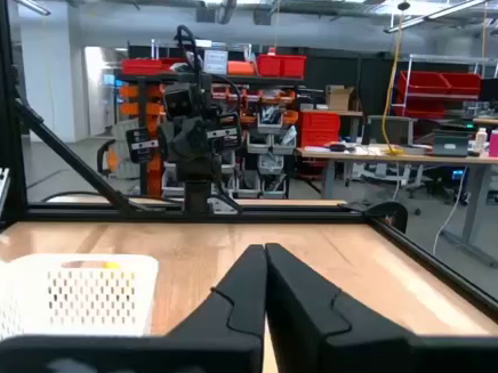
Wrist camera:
Query: What's the range from the camera to the basket at (50, 298)? A rough figure will do.
Result: 39 cm.
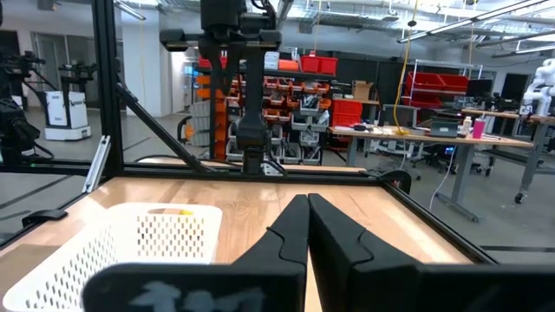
Query: What's the range from the camera to the basket at (143, 237)? A rough figure will do.
Result: 38 cm.
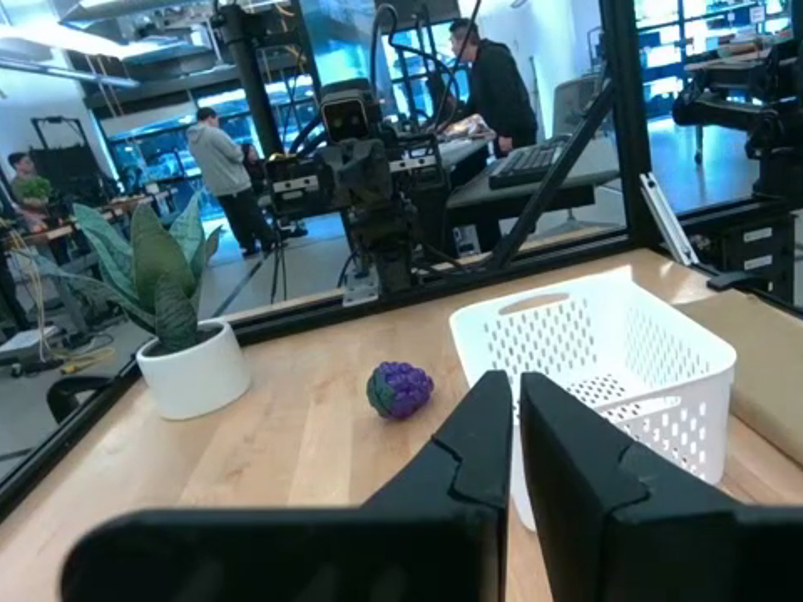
Query: What's the range from the camera to the basket at (589, 331)? A rough figure will do.
Result: 46 cm.
